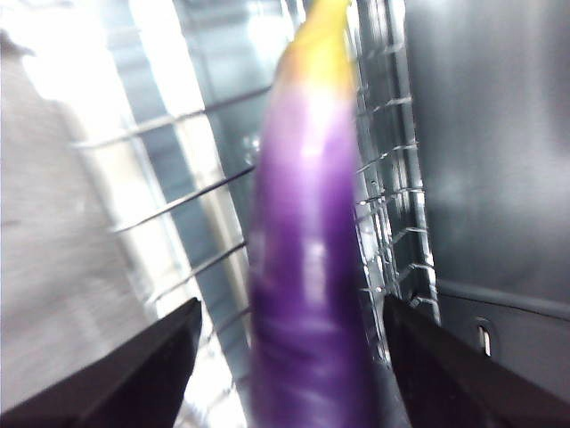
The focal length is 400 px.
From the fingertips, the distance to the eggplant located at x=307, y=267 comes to 2.7 centimetres.
